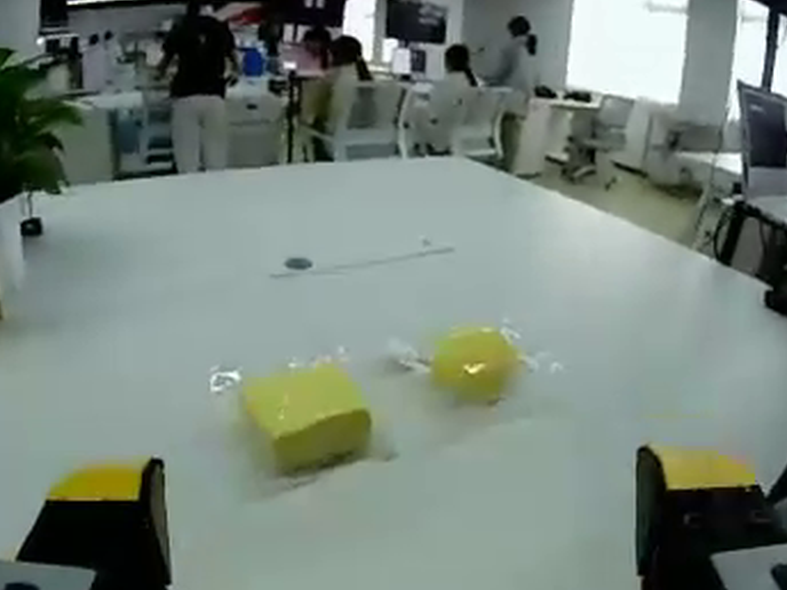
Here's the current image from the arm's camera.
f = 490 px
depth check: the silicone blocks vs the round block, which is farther The round block.
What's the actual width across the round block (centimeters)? 8.1 cm.
